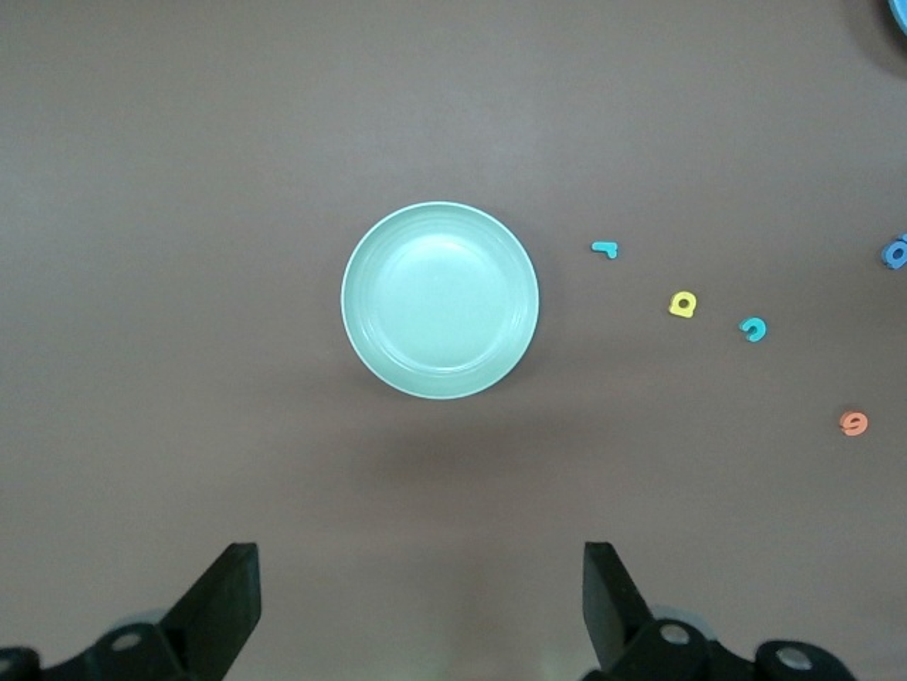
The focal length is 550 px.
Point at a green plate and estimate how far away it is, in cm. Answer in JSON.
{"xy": [440, 297], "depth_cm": 56.5}
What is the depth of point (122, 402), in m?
0.599
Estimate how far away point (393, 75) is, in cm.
53.0
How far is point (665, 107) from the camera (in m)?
0.531
